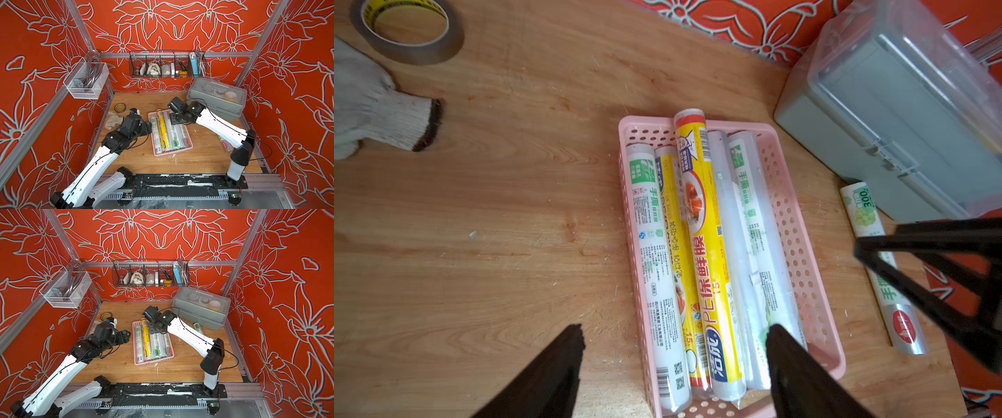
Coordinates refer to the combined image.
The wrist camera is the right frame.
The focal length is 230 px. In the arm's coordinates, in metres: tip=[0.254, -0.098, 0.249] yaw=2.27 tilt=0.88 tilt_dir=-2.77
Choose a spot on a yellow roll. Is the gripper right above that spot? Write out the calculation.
Yellow roll: at (710, 253)
Spot straight below the gripper: (605, 308)
Error right in the picture ~ 0.101 m
Error up in the picture ~ 0.056 m
Picture right, in the arm's axes = (cos(yaw), sin(yaw)) = (cos(2.27), sin(2.27)) = (-0.644, 0.765)
Picture up, in the arm's axes = (-sin(yaw), cos(yaw)) = (-0.765, -0.644)
Move = error right * picture right + error up * picture up = 0.101 * (-0.644, 0.765) + 0.056 * (-0.765, -0.644) = (-0.108, 0.041) m
New position = tip + move = (0.254, -0.098) + (-0.108, 0.041) = (0.146, -0.057) m
Length of the move = sqrt((-0.108)**2 + 0.041**2) = 0.116 m
Lined up (within 0.02 m)? 0.116 >= 0.02, so no
